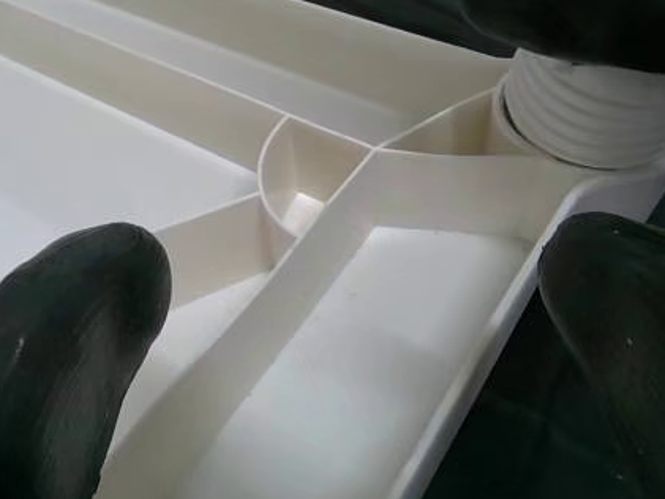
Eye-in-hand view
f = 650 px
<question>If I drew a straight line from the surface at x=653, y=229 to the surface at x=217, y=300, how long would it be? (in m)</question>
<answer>0.131 m.</answer>
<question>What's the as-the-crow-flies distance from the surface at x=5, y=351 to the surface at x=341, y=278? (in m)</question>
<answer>0.130 m.</answer>
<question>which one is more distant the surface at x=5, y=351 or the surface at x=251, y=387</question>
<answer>The surface at x=251, y=387.</answer>
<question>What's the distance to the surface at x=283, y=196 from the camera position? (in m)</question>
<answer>0.204 m.</answer>
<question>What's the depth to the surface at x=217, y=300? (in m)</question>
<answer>0.191 m.</answer>
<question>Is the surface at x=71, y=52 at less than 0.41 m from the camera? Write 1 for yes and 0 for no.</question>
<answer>1</answer>
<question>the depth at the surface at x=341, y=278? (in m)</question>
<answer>0.187 m.</answer>
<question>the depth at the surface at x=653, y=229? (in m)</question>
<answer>0.087 m.</answer>
